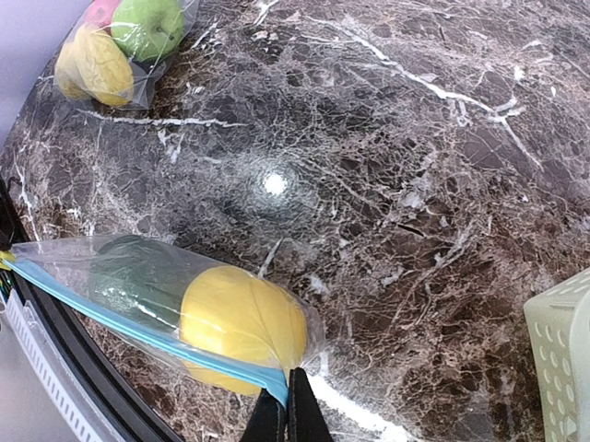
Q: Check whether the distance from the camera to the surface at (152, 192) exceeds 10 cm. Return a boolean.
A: True
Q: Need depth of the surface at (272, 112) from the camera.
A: Approximately 23.4 cm
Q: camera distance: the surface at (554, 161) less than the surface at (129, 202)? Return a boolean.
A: True
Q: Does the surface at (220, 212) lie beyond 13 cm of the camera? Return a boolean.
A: True
